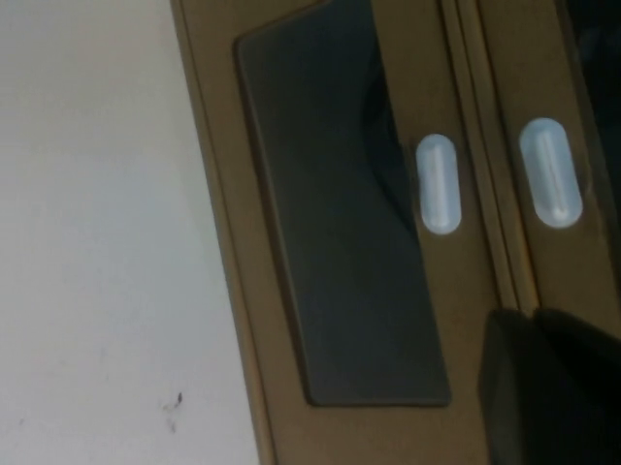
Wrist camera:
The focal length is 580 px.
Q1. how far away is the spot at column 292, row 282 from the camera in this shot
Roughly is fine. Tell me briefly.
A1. 280 mm or so.

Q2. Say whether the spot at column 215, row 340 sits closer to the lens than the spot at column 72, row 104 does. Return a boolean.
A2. false

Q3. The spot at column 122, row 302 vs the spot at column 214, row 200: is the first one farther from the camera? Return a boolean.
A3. false

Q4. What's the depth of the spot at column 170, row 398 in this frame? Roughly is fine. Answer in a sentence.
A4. The depth is 265 mm.

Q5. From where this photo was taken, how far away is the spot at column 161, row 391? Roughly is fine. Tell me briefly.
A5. Around 262 mm.

